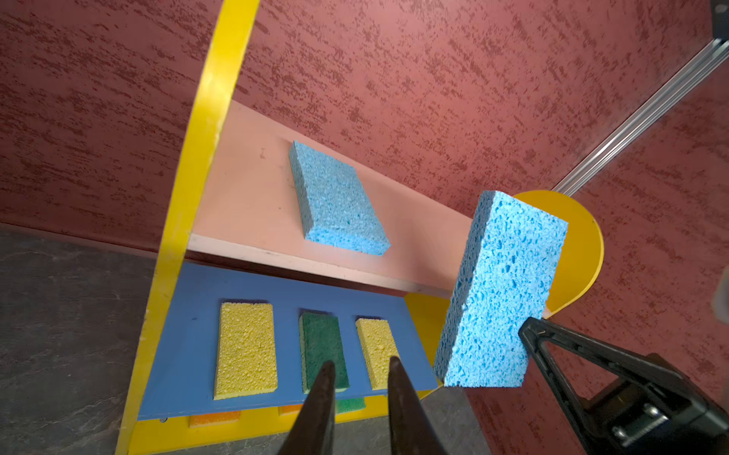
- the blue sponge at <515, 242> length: 11.9 cm
